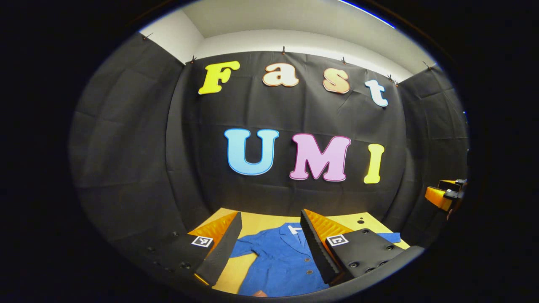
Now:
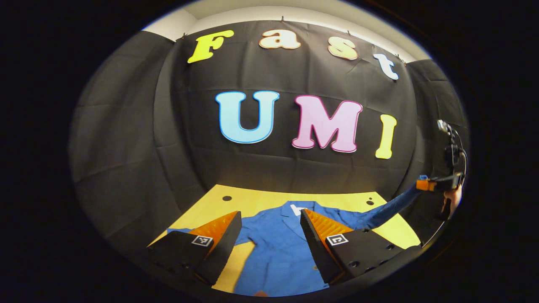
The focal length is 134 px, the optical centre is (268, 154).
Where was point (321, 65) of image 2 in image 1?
[316, 102]
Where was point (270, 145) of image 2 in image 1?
[270, 176]
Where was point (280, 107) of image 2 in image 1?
[280, 143]
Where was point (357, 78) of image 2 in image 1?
[347, 114]
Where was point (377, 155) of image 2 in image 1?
[365, 181]
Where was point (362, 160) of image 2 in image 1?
[351, 187]
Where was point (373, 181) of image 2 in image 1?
[363, 203]
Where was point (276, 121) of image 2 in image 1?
[276, 157]
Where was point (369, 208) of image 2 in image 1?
[359, 227]
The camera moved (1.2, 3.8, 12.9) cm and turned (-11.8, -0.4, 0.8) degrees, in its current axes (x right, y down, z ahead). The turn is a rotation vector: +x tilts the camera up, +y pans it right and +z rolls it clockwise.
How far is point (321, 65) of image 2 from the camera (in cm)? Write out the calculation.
In image 1: (316, 102)
Lens distortion: too large to triangulate
Depth ≈ 52.0 cm
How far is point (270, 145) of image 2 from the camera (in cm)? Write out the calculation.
In image 1: (270, 176)
Lens distortion: small
Without the rotation = (270, 176) rotated by (11.8, 0.4, -0.8) degrees = (271, 148)
Shift in y = 148 - 145 = 3 px, too small to triangulate
Depth ≈ 71.4 cm
